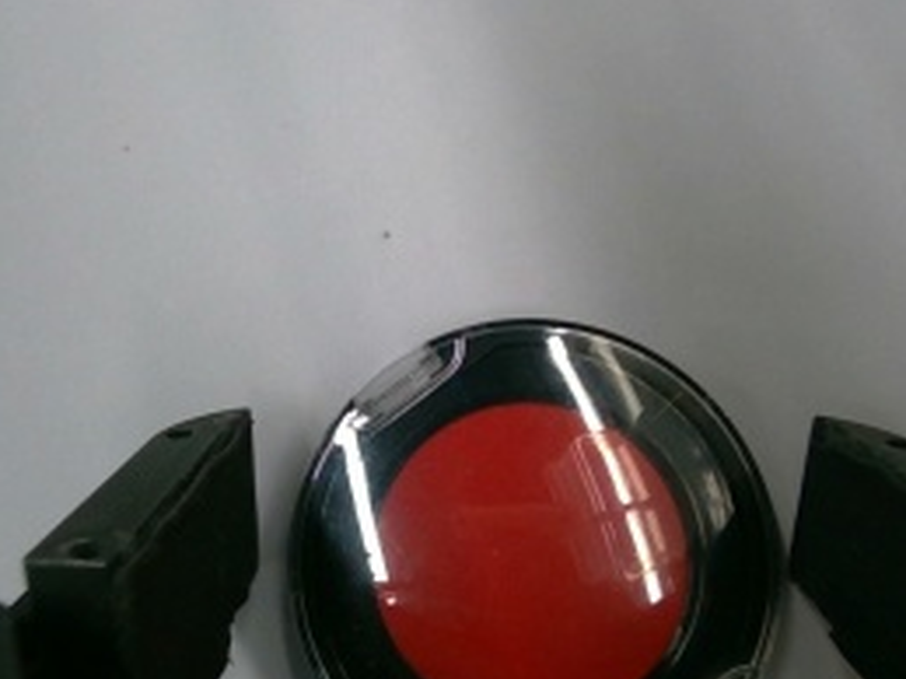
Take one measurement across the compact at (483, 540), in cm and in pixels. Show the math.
Actual size ~ 6.1 cm
Edges: (316, 457), (757, 678)
Apparent size = sqrt((757 - 316)**2 + (678 - 457)**2) = 493 px
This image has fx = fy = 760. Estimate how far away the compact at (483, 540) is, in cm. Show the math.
Depth = focal length * actual size / apparent size = 760 * 6.1 / 493 = 9.4 cm
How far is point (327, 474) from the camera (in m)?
0.097
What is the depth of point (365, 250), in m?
0.113
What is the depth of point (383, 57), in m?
0.120
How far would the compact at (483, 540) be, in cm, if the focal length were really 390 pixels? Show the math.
Depth = focal length * actual size / apparent size = 390 * 6.1 / 493 = 4.8 cm
